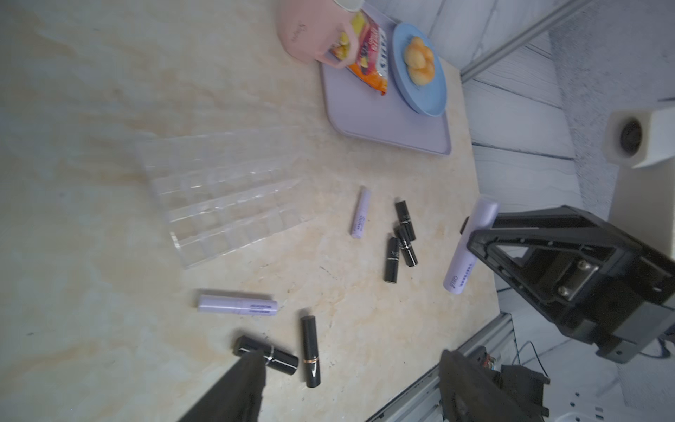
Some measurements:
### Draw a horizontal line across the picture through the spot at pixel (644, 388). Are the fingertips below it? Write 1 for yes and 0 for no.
0

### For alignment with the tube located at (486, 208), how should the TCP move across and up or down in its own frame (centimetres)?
9.6 cm right; 2.4 cm up

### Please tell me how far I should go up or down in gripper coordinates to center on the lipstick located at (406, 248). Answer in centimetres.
14.9 cm down

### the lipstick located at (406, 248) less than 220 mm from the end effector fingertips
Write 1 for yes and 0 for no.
0

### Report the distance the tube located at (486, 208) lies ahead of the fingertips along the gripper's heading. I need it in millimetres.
Roughly 86 mm

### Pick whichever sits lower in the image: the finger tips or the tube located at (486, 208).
The finger tips

